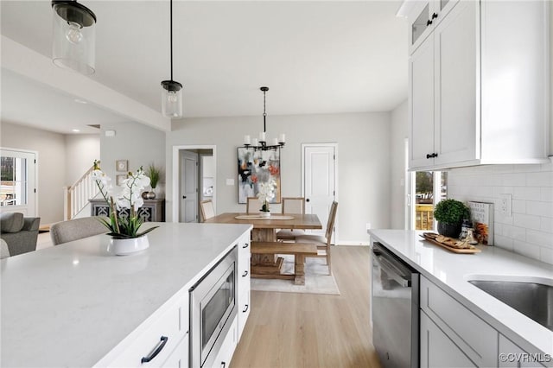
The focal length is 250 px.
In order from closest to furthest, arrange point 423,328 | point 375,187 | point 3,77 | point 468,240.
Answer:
point 423,328 → point 468,240 → point 3,77 → point 375,187

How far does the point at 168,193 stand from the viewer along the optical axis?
546 cm

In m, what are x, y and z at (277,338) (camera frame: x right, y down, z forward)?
(0.01, 1.23, 2.02)

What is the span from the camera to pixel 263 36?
241 centimetres

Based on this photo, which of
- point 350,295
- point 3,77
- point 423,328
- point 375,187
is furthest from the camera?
point 375,187

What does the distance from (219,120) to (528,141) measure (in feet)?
16.0

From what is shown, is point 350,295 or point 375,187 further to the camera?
point 375,187

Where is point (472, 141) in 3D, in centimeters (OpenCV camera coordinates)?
(98, -21, 127)

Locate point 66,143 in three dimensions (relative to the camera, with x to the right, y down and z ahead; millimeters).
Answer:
(-5972, -1140, 7188)

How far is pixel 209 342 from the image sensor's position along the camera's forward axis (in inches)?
46.3

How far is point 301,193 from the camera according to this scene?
201 inches

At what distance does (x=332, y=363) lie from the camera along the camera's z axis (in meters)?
1.75

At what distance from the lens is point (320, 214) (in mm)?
5082

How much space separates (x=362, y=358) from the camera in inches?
70.6

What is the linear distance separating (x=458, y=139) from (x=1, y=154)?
8423 mm

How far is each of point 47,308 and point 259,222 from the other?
2.64m

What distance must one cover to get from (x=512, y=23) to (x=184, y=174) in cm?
558

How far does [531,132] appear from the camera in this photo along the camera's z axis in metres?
1.22

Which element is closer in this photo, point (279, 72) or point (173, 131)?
point (279, 72)

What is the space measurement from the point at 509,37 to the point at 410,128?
0.79 m

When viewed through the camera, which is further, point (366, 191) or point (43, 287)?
point (366, 191)

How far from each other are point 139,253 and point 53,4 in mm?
1144

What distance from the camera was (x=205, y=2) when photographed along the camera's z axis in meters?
1.96
